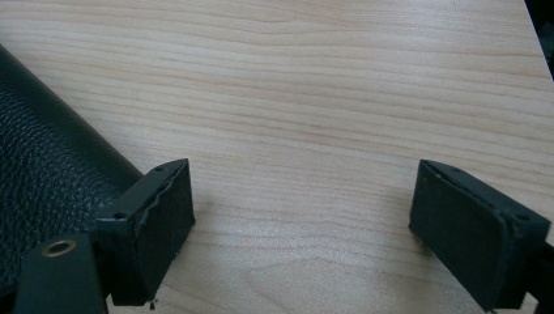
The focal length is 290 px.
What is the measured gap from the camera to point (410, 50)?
0.141 metres

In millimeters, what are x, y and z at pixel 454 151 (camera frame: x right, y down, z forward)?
(71, -2, 113)

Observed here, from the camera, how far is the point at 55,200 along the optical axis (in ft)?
0.251

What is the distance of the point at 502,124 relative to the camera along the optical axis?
119 mm

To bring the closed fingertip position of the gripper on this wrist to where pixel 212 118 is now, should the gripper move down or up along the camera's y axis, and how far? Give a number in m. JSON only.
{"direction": "up", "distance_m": 0.023}

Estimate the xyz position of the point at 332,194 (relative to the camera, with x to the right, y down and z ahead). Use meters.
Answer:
(0.021, 0.014, 0.105)

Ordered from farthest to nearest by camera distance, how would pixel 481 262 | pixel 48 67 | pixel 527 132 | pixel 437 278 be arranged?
pixel 48 67
pixel 527 132
pixel 437 278
pixel 481 262

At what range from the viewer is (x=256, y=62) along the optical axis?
0.139 metres

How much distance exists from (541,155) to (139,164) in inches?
6.30

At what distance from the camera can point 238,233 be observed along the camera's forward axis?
0.098m

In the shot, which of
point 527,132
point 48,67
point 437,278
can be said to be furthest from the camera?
point 48,67

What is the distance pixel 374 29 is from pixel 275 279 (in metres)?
0.132

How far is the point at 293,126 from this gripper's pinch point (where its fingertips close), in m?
0.021

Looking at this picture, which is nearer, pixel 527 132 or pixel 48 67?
pixel 527 132

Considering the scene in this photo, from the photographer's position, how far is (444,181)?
7.3 cm

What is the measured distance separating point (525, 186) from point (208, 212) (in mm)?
118

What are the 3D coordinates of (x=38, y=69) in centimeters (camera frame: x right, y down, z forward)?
(-11.7, -4.2, 13.8)

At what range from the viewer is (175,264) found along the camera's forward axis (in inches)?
3.69

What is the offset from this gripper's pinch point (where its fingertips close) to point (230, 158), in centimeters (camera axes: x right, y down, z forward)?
(-2.7, -0.6, 0.0)

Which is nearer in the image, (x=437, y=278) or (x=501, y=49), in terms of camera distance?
(x=437, y=278)

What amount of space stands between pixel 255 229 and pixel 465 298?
0.230 ft

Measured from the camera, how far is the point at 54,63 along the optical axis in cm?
14.0

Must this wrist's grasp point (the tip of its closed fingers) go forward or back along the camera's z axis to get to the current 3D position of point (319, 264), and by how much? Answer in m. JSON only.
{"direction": "back", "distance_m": 0.019}

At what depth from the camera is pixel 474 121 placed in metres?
0.120

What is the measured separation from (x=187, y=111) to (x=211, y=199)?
4.3 cm

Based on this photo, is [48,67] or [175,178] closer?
[175,178]
